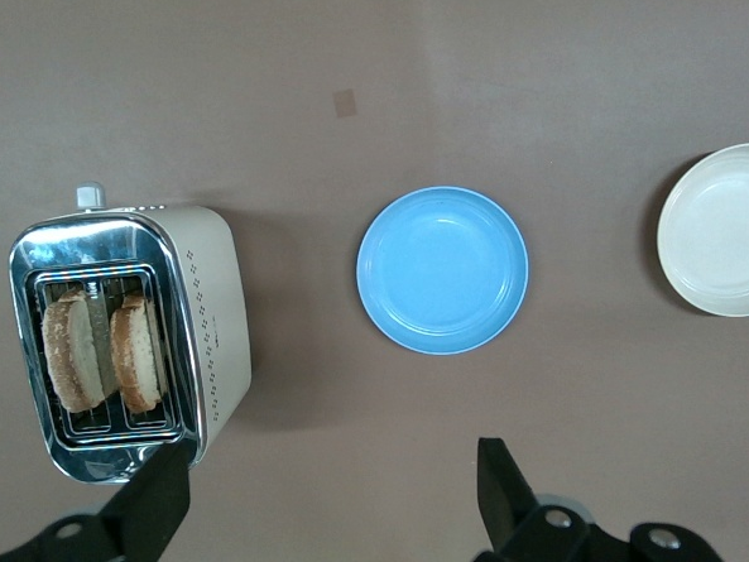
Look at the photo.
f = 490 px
Prompt: I want a half-size crop that excludes the toaster. Which half do I discard, right or left?
1. right 2. left
Response: 2

Prompt: Pushing the toaster leftward: does that bring it nearer the image centre?
1. no 2. yes
Response: 1

